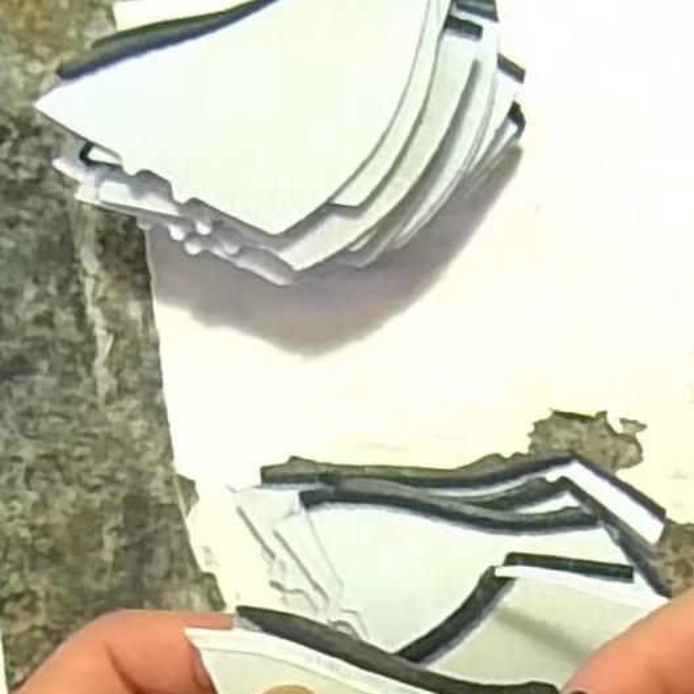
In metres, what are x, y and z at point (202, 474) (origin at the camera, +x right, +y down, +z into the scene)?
(-0.040, 0.035, 0.281)

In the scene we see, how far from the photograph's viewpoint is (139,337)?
292 mm

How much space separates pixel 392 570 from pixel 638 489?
72mm

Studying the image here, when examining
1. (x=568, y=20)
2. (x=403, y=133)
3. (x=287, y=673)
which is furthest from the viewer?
(x=568, y=20)

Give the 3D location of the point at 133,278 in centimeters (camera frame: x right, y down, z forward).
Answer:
(-6.1, -1.9, 29.6)

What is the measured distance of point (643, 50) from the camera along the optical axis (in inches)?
11.80

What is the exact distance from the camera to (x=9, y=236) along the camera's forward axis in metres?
0.301

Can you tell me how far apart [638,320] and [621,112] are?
0.061m

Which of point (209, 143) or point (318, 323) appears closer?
point (209, 143)

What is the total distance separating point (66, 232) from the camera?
301mm

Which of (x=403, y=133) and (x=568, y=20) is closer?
(x=403, y=133)

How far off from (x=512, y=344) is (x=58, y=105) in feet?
0.435

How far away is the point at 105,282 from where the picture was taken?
296mm

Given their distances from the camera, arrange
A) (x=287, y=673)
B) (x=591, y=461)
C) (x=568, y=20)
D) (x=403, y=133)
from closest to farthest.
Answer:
(x=287, y=673)
(x=403, y=133)
(x=591, y=461)
(x=568, y=20)

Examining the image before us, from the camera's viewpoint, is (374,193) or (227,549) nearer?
(374,193)

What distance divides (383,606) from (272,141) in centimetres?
11.9

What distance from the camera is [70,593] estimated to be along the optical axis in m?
0.278

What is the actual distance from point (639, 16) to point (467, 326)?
0.104 meters

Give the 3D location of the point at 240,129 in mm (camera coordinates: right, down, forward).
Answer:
(-25, -52, 251)

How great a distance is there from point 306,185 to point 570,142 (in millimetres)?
89

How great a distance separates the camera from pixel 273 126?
250mm

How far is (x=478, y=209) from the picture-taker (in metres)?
0.293

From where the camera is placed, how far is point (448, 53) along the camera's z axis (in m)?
0.254
